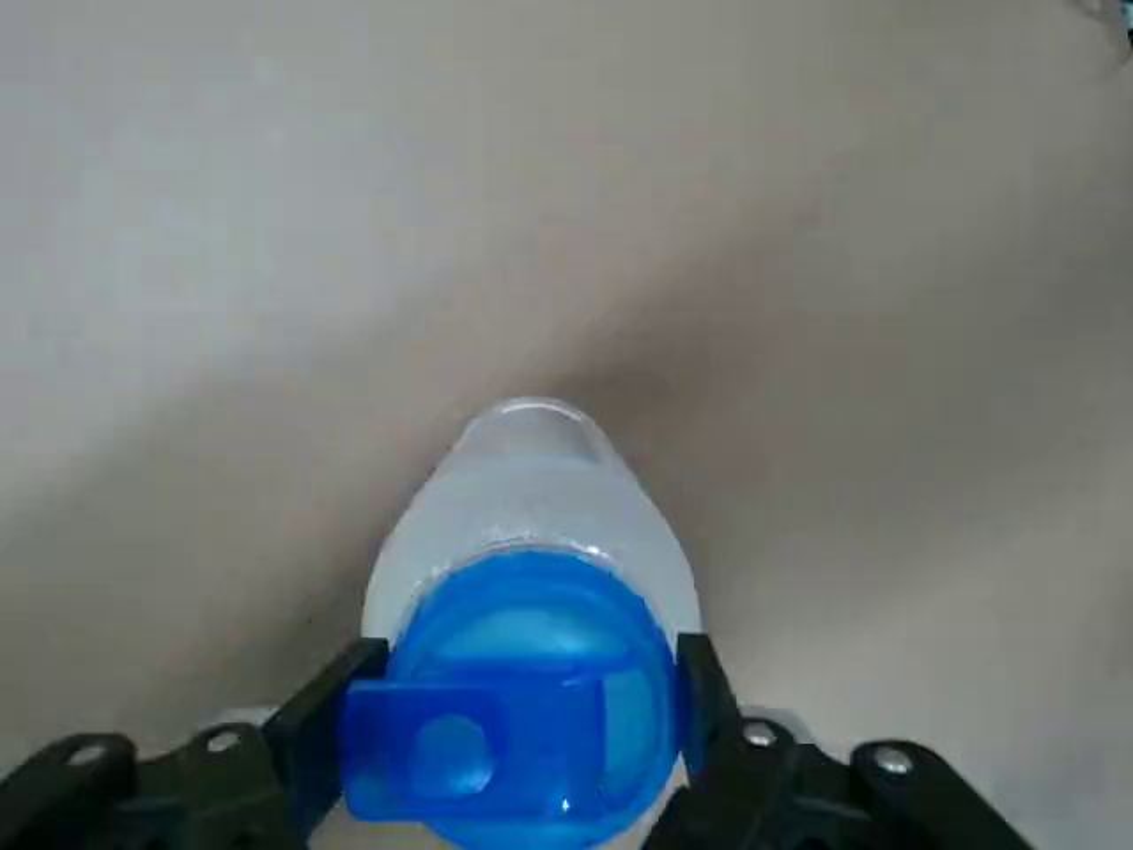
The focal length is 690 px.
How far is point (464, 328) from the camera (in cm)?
41.1
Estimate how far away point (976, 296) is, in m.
0.425
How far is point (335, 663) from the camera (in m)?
0.130
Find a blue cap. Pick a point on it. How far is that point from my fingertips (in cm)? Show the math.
Where the fingertips would meet: pixel (533, 657), depth ≈ 15.6 cm
Blue cap: pixel (517, 726), depth ≈ 12.7 cm
Ahead = object depth − fingertip depth = 12.7 − 15.6 = -2.9 cm
Right of the fingertips ≈ -0.1 cm
Down from the fingertips ≈ 0.4 cm
Total distance = √(ahead² + right² + down²) = √((-2.9)² + (-0.1)² + 0.4²) = 2.9 cm
